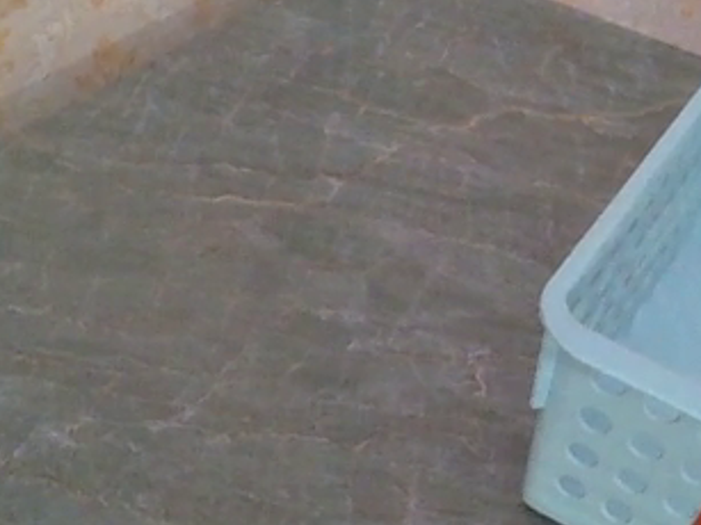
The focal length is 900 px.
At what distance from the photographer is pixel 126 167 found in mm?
390

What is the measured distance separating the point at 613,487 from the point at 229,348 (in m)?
0.142

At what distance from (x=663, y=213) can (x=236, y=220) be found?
165mm

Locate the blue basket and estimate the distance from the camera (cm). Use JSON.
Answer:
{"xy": [556, 313], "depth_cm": 20.9}

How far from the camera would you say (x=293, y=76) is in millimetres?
455

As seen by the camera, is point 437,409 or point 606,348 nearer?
point 606,348

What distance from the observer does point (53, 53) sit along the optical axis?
0.453 metres

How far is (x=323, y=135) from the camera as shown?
41.8 cm

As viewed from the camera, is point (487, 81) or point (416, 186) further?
point (487, 81)

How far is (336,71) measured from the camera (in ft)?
1.516

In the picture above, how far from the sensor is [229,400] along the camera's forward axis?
11.67 inches

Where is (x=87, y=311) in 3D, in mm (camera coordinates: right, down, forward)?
(-89, 18, 325)

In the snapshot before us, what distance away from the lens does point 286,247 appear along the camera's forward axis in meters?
0.357

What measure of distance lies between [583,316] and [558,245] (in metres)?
0.124

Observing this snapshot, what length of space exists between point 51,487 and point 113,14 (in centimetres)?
27.9

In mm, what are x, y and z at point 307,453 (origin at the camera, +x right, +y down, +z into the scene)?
(-13, 60, 281)

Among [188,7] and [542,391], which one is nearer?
[542,391]

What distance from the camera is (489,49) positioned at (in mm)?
495
